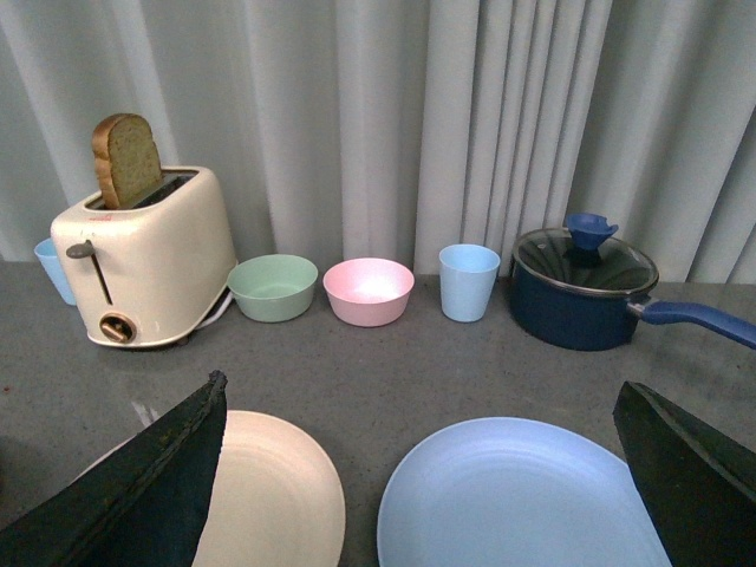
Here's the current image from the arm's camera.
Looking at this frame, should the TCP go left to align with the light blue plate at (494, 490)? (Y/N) N.
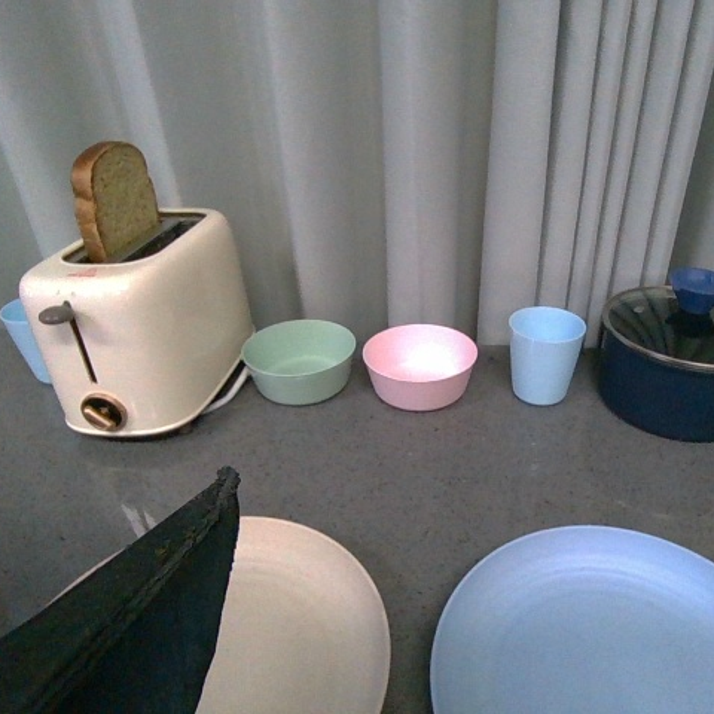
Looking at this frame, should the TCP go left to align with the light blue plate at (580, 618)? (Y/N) N.
